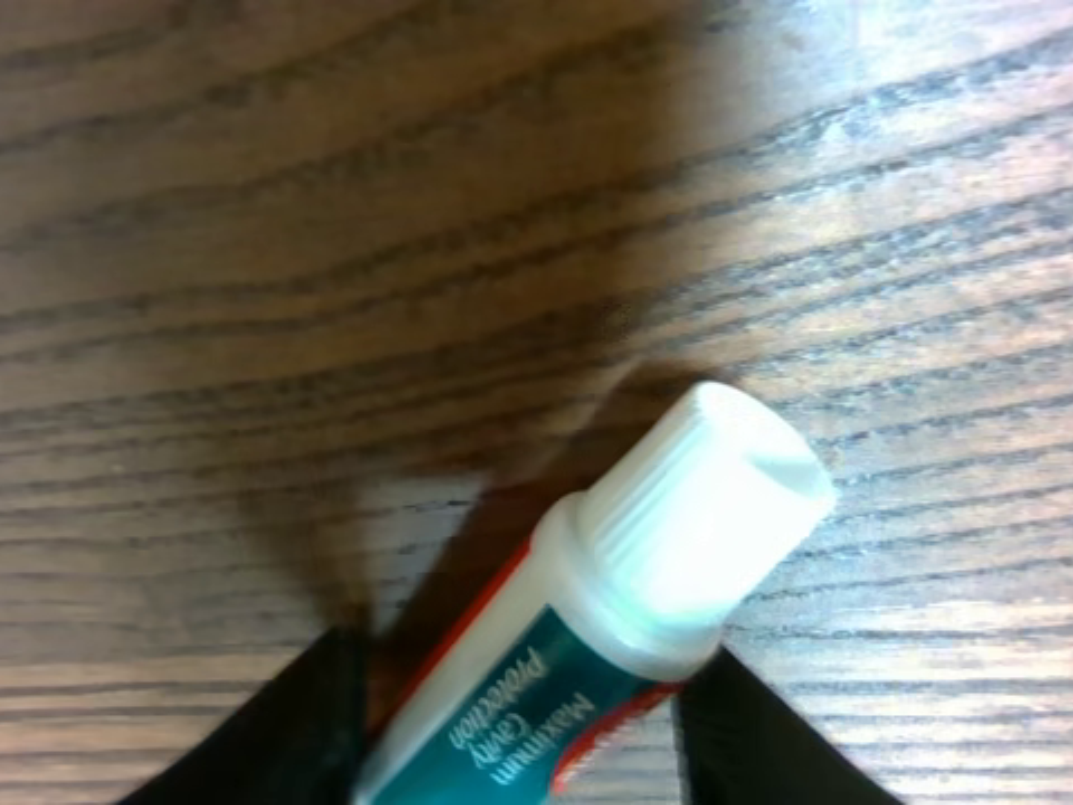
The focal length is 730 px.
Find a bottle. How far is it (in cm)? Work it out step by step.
Location: (591, 629)
Opposite edges: (511, 564), (669, 692)
Apparent size = sqrt((669 - 511)^2 + (692 - 564)^2) = 203 px
Physical size ≈ 2.1 cm
Distance from the camera = focal length * physical size / apparent size = 730 * 2.1 / 203 = 7.6 cm
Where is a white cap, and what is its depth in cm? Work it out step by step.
Location: (714, 495)
Opposite edges: (639, 443), (767, 571)
Apparent size = sqrt((767 - 639)^2 + (571 - 443)^2) = 181 px
Physical size ≈ 1.8 cm
Distance from the camera = focal length * physical size / apparent size = 730 * 1.8 / 181 = 7.3 cm
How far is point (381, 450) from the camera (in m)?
0.087
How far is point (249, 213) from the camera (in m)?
0.075
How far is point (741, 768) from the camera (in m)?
0.070
